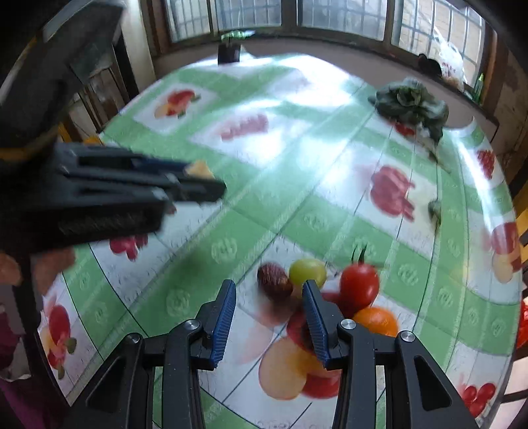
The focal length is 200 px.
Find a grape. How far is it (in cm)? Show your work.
Pixel: (308, 271)
Edge pixels: (288, 278), (326, 269)
Span in the image = √((326 − 288)² + (278 − 269)²) = 39 px
Actual span ≈ 2.7 cm
Depth = focal length × actual span ÷ span in the image = 200 × 2.7 ÷ 39 = 13.8 cm
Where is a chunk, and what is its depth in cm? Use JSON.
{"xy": [198, 169], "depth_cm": 13.4}
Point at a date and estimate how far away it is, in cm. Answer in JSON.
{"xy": [272, 276], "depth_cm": 13.9}
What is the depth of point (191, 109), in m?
0.31
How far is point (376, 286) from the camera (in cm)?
12.0
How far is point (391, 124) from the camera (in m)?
0.29
